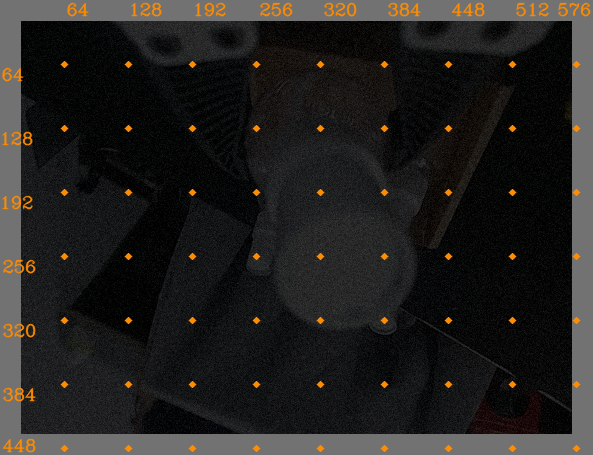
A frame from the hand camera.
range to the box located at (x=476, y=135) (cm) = 23.5
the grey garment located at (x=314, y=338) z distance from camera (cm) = 56.8
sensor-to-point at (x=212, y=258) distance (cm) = 54.3
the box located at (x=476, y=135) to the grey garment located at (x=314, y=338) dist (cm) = 40.4
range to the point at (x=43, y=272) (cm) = 114.8
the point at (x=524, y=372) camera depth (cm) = 52.8
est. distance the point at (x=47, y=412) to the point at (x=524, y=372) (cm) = 114.1
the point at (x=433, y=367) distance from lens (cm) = 63.1
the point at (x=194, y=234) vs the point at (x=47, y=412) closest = point at (x=194, y=234)
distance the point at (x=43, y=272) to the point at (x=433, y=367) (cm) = 110.3
